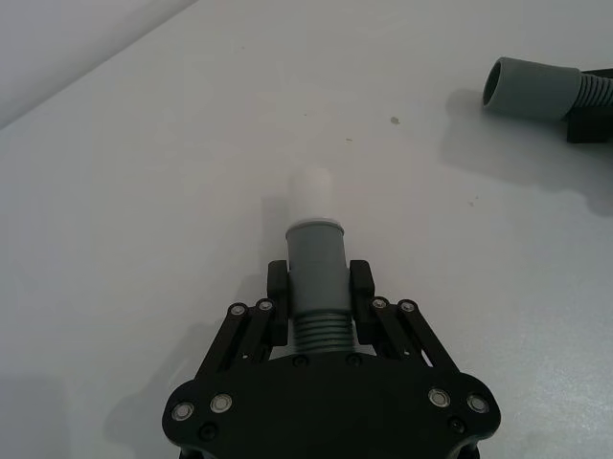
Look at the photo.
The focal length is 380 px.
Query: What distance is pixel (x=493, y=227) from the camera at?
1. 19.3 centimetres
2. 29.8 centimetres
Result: 1
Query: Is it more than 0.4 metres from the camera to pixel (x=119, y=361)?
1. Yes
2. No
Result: 2
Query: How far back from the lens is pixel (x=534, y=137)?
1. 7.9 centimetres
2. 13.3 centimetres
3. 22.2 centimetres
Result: 3
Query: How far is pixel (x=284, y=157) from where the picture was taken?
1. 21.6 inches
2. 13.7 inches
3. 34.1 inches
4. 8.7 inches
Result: 4
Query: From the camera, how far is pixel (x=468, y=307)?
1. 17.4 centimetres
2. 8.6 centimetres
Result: 1
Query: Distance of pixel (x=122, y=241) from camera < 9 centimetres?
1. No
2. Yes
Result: 1
